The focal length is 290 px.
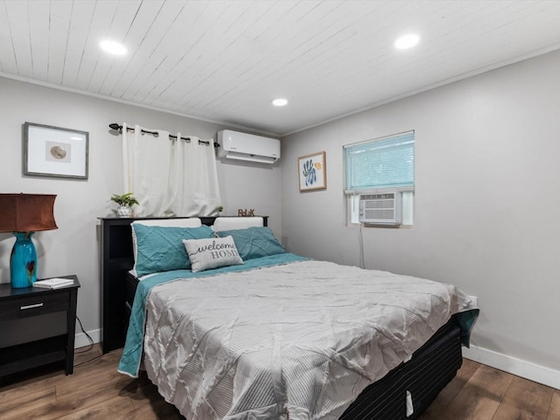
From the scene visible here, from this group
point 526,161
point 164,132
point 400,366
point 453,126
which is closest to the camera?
point 400,366

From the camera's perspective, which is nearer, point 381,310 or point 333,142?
point 381,310

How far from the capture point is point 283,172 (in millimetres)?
4296

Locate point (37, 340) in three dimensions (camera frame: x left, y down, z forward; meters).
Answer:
(2.05, 1.11, 2.52)

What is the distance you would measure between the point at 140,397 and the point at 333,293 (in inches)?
57.6

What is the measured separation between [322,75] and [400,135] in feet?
3.37

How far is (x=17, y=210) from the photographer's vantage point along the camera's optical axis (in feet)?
7.04

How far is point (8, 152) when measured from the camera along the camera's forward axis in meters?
2.45

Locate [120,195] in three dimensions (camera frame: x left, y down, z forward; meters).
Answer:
(1.61, -0.15, 2.98)

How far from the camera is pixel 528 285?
213 centimetres

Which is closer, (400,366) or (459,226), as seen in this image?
(400,366)

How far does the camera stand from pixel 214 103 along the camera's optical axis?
10.2 ft

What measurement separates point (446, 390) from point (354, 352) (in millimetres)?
1371

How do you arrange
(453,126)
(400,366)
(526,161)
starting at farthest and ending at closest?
1. (453,126)
2. (526,161)
3. (400,366)

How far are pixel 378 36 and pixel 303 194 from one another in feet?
7.43

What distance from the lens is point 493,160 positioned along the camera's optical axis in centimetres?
229

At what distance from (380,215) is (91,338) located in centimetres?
306

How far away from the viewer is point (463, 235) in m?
2.46

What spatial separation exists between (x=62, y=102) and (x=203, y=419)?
287cm

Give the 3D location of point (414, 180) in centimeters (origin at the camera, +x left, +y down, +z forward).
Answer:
(-129, -28, 278)

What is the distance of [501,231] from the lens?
225 centimetres

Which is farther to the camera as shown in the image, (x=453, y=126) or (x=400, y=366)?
(x=453, y=126)

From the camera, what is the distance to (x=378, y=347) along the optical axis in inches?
50.9
